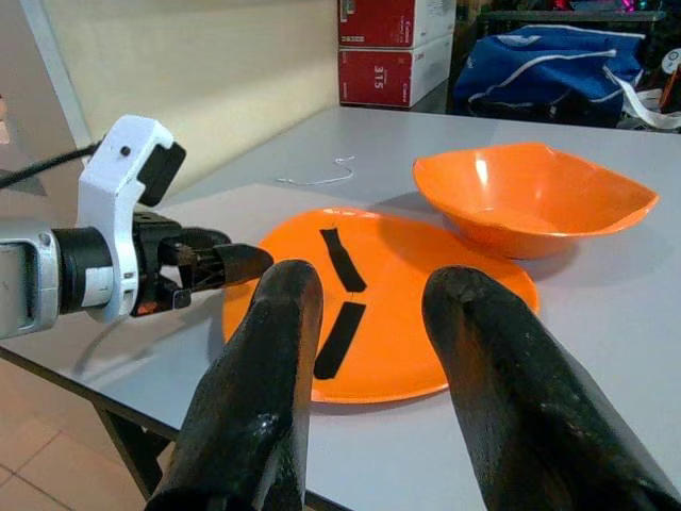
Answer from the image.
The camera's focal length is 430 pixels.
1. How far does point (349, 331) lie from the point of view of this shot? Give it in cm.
Looks like 29.8 centimeters.
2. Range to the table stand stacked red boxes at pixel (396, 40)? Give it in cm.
I'd estimate 78.2 centimeters.
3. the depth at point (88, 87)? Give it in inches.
Maybe 16.6 inches.
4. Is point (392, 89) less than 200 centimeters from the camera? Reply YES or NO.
YES
